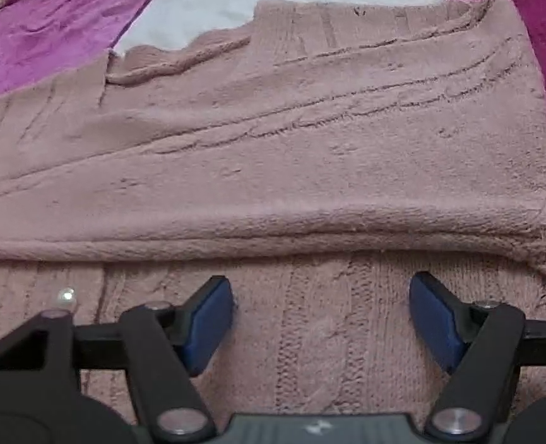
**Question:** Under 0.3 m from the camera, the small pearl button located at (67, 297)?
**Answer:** Yes.

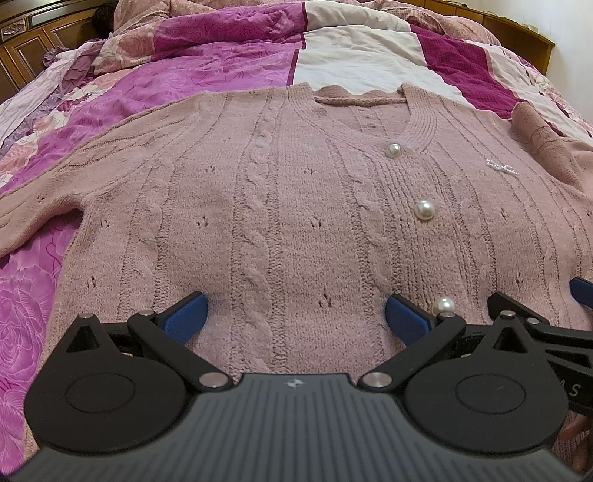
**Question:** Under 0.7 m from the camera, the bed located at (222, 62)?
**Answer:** Yes.

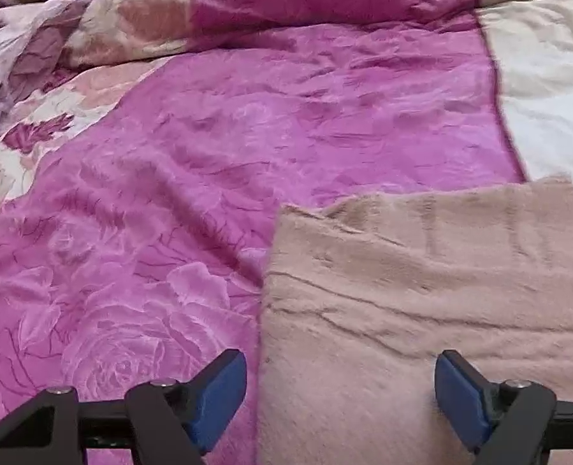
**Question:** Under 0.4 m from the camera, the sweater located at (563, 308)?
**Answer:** Yes.

